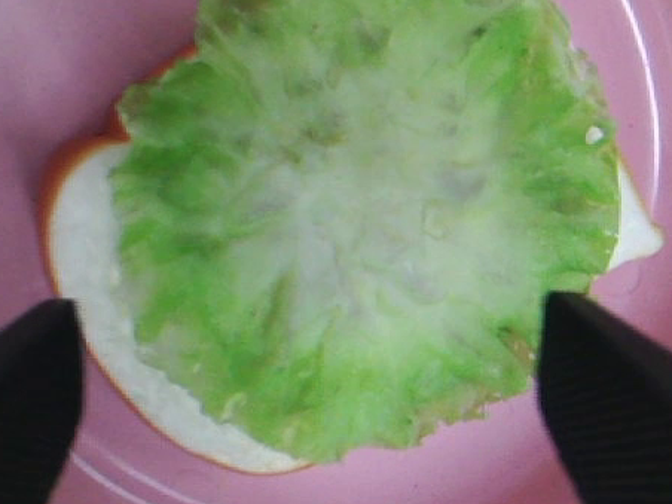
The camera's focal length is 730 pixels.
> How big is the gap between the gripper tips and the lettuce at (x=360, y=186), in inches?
About 2.0 inches.
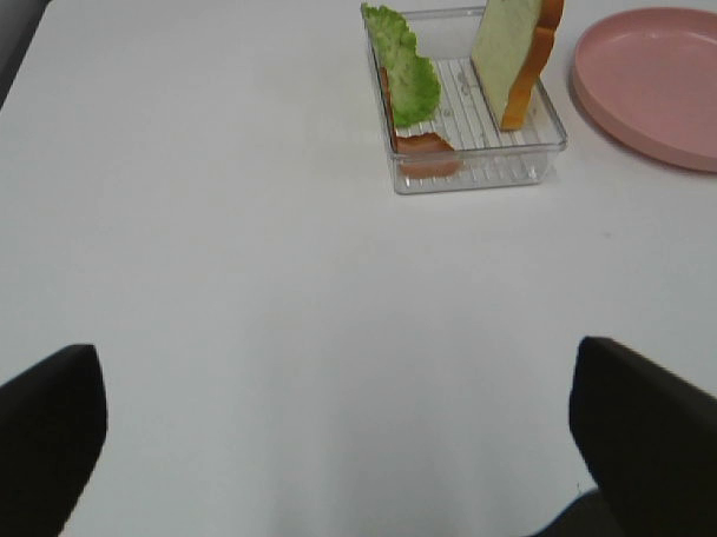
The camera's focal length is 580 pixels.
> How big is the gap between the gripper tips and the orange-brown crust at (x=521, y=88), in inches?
About 16.2 inches.
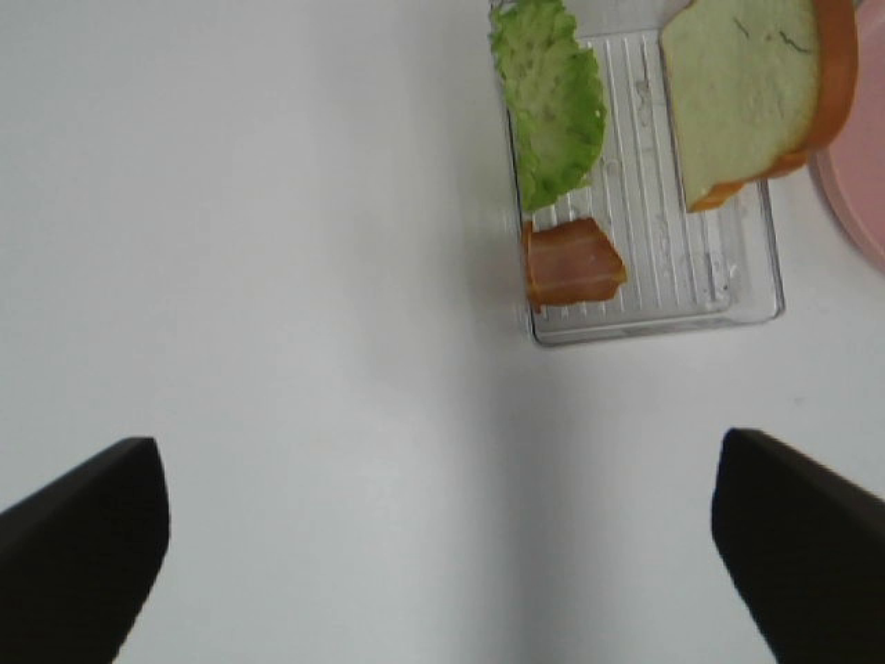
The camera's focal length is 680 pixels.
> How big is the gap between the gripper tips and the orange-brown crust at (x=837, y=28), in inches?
About 10.2 inches.
